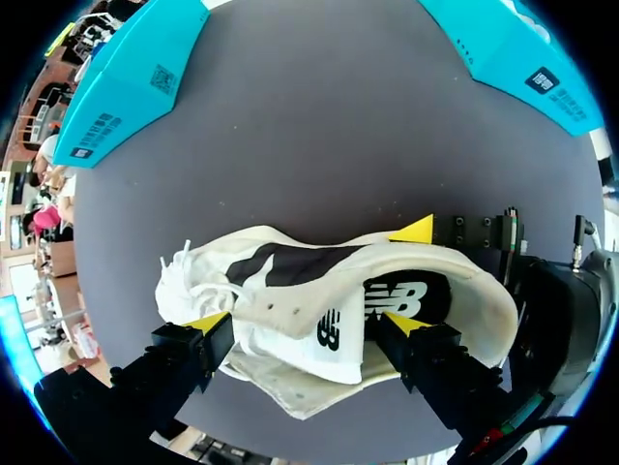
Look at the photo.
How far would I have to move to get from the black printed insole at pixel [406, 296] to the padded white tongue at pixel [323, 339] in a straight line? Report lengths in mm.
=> 84
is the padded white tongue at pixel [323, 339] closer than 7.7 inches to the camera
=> Yes
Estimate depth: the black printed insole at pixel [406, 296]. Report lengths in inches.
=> 5.4
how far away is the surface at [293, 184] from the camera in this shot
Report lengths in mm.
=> 183
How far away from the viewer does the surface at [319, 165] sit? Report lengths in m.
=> 0.177
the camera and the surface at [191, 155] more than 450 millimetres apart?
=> No
